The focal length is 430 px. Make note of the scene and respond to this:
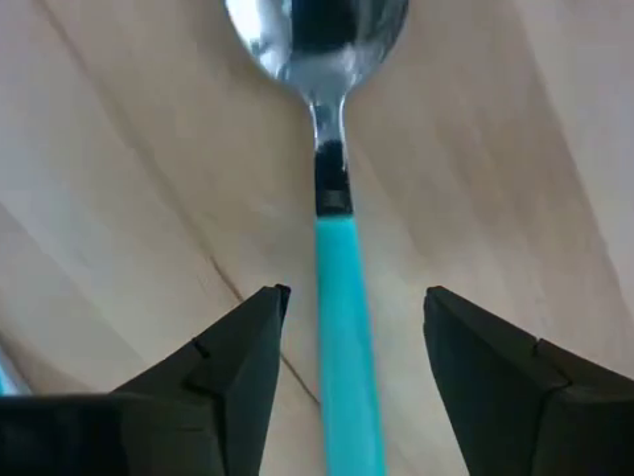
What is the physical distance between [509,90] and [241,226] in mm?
78

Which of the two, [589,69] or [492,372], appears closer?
[492,372]

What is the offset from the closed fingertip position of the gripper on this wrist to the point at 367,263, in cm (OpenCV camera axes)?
(0.3, -1.1, 1.4)

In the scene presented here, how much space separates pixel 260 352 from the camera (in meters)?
0.08

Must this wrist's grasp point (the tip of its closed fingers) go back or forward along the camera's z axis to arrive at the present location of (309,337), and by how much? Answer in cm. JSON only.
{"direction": "forward", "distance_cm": 2.5}

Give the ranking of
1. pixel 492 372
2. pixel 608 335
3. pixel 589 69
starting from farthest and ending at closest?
pixel 608 335, pixel 589 69, pixel 492 372

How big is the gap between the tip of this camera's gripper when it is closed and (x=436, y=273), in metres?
0.03

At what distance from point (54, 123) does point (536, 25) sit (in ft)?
0.40

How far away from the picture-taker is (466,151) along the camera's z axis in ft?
0.36

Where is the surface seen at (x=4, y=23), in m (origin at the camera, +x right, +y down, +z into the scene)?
(-0.076, -0.052, 0.104)

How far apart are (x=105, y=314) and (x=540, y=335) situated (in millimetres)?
135

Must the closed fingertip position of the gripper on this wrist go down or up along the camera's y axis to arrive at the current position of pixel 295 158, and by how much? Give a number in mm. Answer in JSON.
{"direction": "up", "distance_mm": 40}

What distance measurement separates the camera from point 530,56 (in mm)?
100

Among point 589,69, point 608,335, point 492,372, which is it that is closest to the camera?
point 492,372

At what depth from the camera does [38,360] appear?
142mm

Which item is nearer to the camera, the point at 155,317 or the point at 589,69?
the point at 589,69

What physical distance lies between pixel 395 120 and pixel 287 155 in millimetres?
29

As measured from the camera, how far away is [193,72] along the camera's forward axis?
0.11 meters

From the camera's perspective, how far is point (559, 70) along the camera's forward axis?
0.10 meters

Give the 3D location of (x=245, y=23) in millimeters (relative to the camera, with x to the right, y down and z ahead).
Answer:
(-16, -47, 95)

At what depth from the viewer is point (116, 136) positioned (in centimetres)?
11.3

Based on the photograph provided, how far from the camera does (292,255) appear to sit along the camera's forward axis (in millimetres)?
123

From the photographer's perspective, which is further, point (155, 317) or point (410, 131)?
point (155, 317)

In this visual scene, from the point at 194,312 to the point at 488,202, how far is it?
3.60 inches

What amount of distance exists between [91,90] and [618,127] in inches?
5.23

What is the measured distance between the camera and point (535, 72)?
0.333 ft

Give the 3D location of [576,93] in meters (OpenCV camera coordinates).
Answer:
(0.063, -0.035, 0.103)
